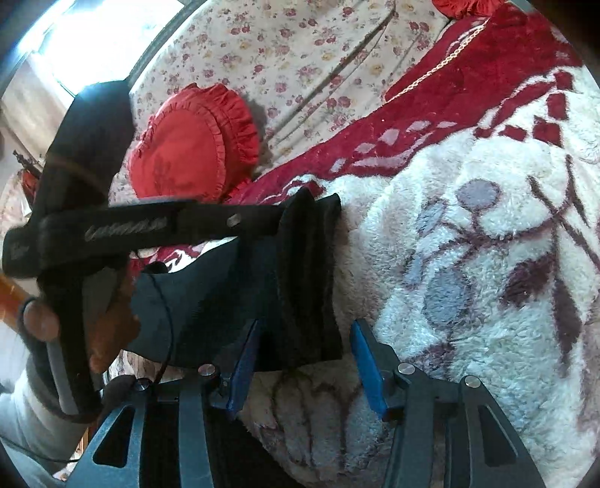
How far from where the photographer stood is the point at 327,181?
0.194 meters

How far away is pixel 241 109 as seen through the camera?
0.373 meters

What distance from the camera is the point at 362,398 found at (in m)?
0.102

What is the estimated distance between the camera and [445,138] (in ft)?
0.423

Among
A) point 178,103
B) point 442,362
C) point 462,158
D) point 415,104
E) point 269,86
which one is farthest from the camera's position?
point 269,86

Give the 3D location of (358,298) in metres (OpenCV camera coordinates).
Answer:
(0.032, 0.019, 0.129)

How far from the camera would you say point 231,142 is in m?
0.409

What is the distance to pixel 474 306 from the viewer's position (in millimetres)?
76

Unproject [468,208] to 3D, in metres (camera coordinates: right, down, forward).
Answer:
(0.084, -0.029, 0.093)

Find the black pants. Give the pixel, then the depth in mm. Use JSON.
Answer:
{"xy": [300, 277], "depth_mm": 125}

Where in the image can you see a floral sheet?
[300, 45]

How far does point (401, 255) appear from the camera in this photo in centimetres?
12.1

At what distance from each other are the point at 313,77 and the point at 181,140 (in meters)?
0.299

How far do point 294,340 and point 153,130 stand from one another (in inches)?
21.35

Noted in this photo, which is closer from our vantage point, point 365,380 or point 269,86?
point 365,380

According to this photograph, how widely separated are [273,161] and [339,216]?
0.380 metres

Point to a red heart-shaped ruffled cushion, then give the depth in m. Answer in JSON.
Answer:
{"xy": [187, 149], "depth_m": 0.401}

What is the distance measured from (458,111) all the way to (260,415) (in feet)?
0.922

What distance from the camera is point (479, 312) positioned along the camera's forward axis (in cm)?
7.3
